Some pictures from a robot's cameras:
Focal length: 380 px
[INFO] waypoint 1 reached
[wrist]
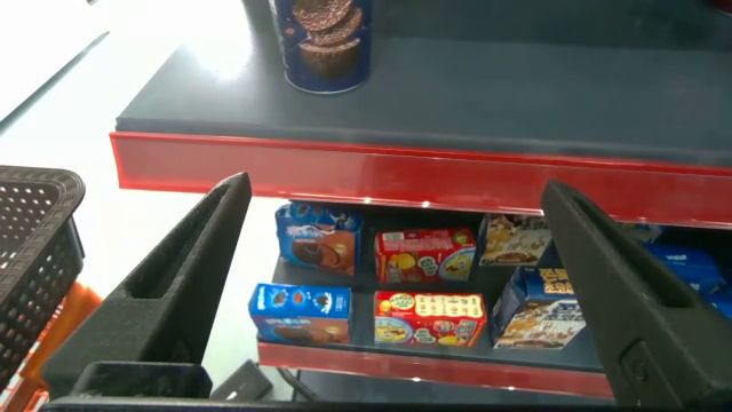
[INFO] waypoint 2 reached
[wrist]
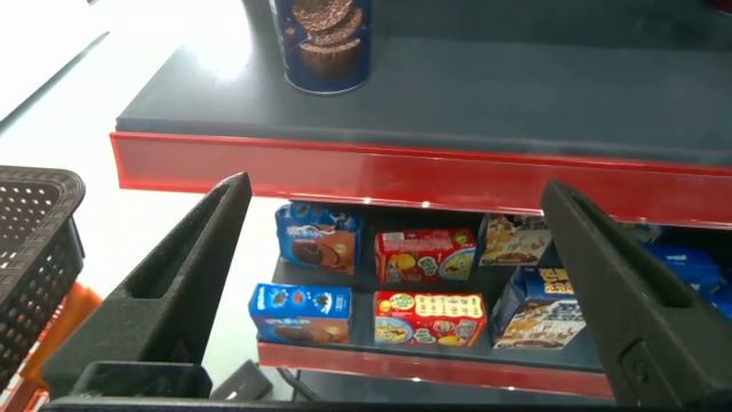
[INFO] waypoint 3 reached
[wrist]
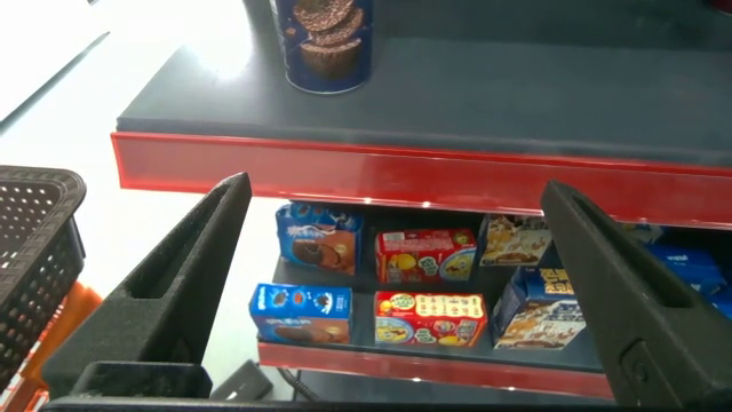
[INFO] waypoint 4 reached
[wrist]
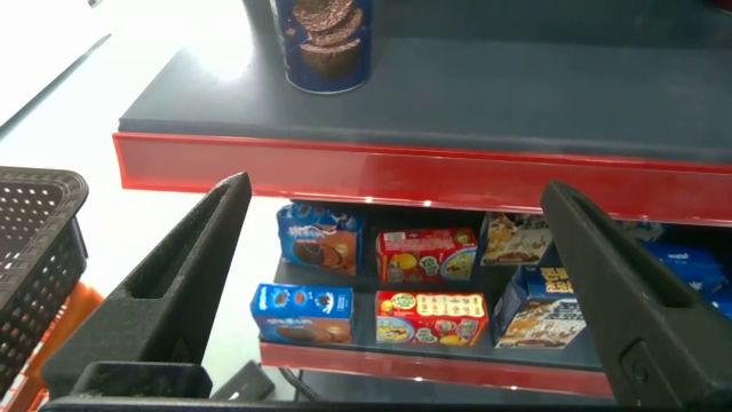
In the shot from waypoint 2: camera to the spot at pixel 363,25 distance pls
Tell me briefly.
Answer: 22.4 centimeters, roughly.
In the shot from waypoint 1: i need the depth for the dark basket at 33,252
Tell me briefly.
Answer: It's 23.9 centimeters away.
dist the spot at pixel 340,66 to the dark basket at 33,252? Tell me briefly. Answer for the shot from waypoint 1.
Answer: My estimate is 23.1 centimeters.
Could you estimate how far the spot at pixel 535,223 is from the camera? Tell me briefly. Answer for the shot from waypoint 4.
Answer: Looks like 51.3 centimeters.
